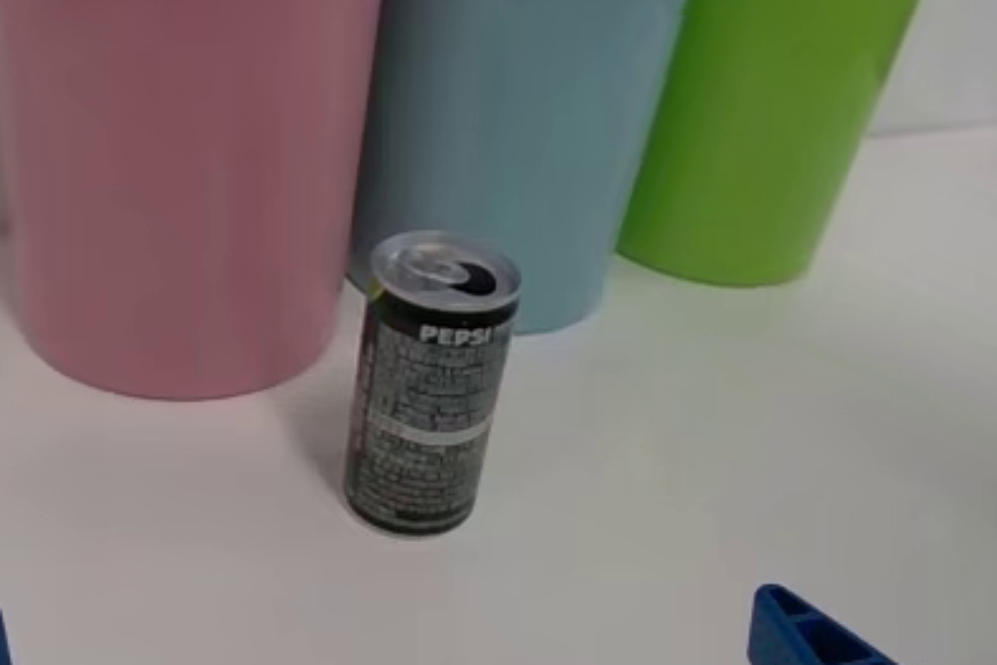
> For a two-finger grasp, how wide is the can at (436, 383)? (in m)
about 0.049 m
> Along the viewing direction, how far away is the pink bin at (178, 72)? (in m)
about 0.352 m
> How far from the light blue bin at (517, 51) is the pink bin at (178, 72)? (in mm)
about 151 mm
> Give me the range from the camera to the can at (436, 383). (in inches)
about 13.2 in
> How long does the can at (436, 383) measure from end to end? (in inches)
about 4.3 in
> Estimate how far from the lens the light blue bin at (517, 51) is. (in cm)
about 42.5 cm
